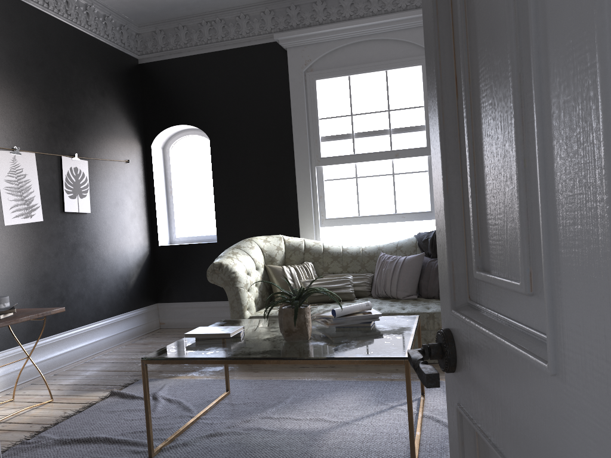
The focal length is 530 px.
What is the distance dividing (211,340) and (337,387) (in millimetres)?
1186

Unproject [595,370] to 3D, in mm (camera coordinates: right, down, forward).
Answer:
(255, 115, 465)

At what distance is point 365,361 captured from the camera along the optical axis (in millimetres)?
2577

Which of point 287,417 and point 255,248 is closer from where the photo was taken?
point 287,417

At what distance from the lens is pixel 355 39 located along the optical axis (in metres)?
6.01

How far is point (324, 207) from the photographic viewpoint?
6.29 meters

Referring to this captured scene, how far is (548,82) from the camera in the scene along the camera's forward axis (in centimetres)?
52

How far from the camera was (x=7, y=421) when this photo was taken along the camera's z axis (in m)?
3.71

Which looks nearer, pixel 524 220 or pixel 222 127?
pixel 524 220

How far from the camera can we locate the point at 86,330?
5568mm

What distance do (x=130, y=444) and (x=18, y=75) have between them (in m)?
3.65

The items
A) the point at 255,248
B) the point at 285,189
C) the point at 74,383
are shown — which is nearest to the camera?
the point at 74,383

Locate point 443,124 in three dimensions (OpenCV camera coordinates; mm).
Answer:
(234, -196, 899)

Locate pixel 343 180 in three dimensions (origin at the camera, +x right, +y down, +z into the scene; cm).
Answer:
(45, -70, 623)

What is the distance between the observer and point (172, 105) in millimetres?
6791

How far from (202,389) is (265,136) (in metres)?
3.42

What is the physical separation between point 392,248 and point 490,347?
4.84m

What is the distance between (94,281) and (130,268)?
27.3 inches

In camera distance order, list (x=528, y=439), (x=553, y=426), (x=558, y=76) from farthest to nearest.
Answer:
1. (x=528, y=439)
2. (x=553, y=426)
3. (x=558, y=76)

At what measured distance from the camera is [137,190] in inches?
263

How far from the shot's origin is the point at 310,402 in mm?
3645

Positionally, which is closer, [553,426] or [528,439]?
[553,426]

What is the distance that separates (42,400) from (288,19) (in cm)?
481
